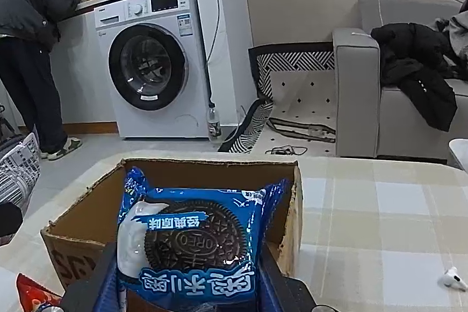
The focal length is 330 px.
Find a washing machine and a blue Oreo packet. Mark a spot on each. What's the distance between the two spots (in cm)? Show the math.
Washing machine: at (151, 44), depth ≈ 227.9 cm
Blue Oreo packet: at (187, 246), depth ≈ 10.4 cm
Gap in the image plane ≈ 97.6 cm
Depth gap = 227.9 - 10.4 = 217.5 cm
Total distance = sqrt(gap in the image plane^2 + depth gap^2) = sqrt(97.6^2 + 217.5^2) = 238.4 cm
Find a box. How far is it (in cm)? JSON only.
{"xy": [79, 241], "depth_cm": 24.4}
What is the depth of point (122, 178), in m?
0.393
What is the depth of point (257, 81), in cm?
271.4
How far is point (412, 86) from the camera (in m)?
1.205
